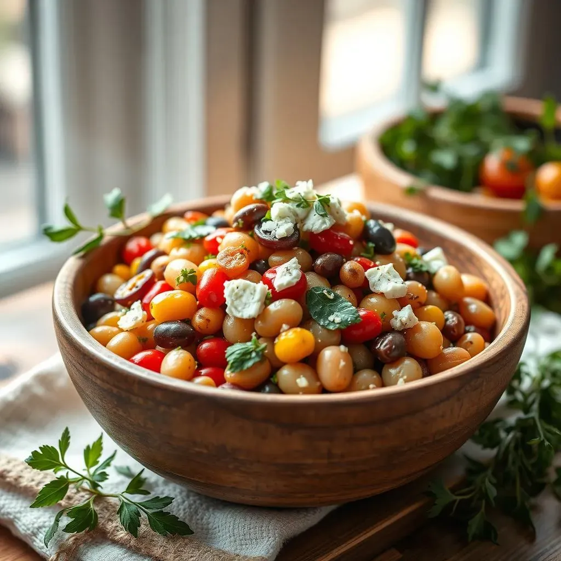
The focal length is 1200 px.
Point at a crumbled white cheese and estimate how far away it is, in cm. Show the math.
Pixel: (244, 298)
Edge pixels: (224, 293), (264, 302)
Size in the image = sqrt((264 - 224)^2 + (302 - 293)^2) = 41 px
Actual size: about 1.8 cm
Depth = focal length * actual size / size in the image = 1200 * 1.8 / 41 = 52.7 cm
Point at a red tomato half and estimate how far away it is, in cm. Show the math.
Pixel: (286, 291)
Edge pixels: (261, 278), (304, 291)
Size in the image = sqrt((304 - 261)^2 + (291 - 278)^2) = 45 px
Actual size: about 2.0 cm
Depth = focal length * actual size / size in the image = 1200 * 2.0 / 45 = 53.3 cm
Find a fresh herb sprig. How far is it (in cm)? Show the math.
Pixel: (96, 492)
Edge pixels: (25, 461), (192, 532)
Size in the image = sqrt((192 - 25)^2 + (532 - 461)^2) = 181 px
Actual size: about 8.2 cm
Depth = focal length * actual size / size in the image = 1200 * 8.2 / 181 = 54.4 cm
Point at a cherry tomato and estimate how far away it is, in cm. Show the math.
Pixel: (505, 173)
Edge pixels: (481, 162), (525, 182)
Size in the image = sqrt((525 - 481)^2 + (182 - 162)^2) = 48 px
Actual size: about 3.3 cm
Depth = focal length * actual size / size in the image = 1200 * 3.3 / 48 = 82.5 cm
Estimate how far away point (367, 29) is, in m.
1.064
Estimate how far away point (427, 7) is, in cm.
110.1
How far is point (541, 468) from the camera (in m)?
0.588
